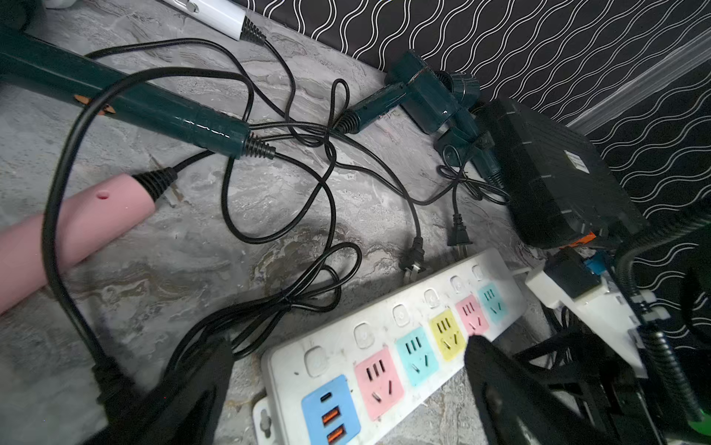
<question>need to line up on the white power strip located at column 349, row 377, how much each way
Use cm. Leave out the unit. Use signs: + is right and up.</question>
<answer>-0.1, -9.2</answer>
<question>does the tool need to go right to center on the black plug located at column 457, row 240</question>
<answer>yes</answer>
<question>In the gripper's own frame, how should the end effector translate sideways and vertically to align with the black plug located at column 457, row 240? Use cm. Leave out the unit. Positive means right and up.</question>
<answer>14.1, -9.0</answer>
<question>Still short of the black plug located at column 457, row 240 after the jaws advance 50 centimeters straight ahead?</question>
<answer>no</answer>
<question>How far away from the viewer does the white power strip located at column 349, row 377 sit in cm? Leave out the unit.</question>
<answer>17.7</answer>
